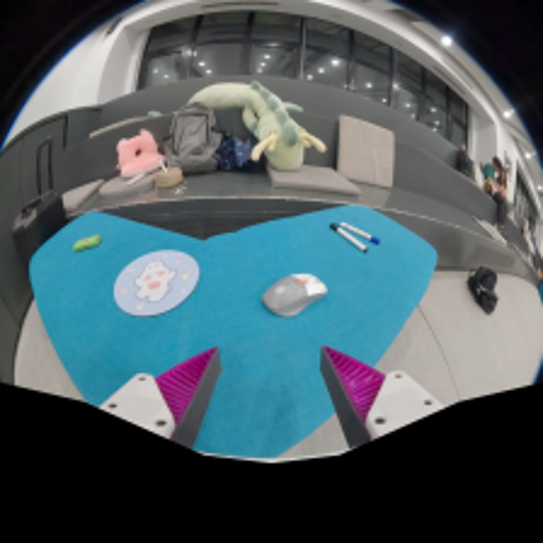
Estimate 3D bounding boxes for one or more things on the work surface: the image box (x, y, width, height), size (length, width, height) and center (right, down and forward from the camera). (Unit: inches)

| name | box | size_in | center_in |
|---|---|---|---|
| gray computer mouse | [262, 274, 65, 44] | [4.4, 2.1, 1.7] | [1.7, 1.7, 14.7] |

